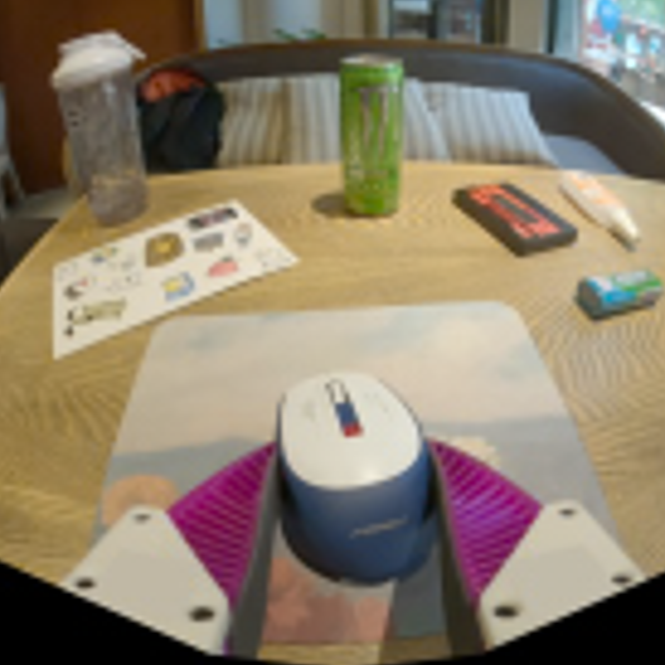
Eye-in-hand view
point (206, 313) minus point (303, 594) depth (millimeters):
147
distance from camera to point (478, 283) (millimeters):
318
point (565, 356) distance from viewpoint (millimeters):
254
